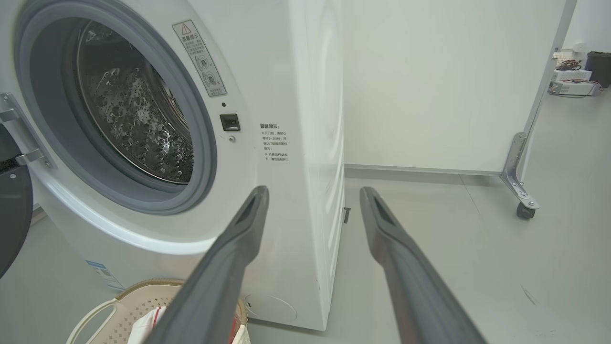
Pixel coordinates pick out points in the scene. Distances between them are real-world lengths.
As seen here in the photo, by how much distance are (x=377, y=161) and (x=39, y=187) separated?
3.102 feet

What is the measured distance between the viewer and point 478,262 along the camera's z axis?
0.615 meters

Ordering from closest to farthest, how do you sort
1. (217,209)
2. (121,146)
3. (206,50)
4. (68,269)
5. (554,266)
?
1. (206,50)
2. (217,209)
3. (121,146)
4. (554,266)
5. (68,269)

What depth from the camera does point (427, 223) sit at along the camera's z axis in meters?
0.757

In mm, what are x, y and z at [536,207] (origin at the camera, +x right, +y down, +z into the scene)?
(711, 62, 680)

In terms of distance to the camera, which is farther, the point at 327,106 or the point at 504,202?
the point at 504,202

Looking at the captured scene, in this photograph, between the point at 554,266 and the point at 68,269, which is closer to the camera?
the point at 554,266

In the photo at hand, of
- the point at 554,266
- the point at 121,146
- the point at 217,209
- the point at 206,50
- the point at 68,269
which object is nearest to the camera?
the point at 206,50

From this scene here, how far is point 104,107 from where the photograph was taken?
0.448 meters

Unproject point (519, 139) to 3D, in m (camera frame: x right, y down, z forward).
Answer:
(0.727, -0.160, 0.757)

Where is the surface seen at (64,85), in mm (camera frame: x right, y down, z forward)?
(-394, -169, 371)

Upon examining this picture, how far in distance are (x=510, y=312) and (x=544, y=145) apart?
108.1cm

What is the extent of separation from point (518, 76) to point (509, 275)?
1.892 ft

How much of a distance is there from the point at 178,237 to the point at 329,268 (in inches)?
11.99

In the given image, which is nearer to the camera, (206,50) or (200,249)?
(206,50)

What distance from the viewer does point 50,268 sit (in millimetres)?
733

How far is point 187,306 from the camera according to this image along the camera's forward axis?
58 millimetres

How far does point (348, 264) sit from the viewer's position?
2.153 ft

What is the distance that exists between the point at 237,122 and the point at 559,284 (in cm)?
81.0

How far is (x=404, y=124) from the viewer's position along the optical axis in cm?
82.3

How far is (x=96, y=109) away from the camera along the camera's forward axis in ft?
1.432

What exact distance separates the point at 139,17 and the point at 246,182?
220 mm

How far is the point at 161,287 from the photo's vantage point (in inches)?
19.22
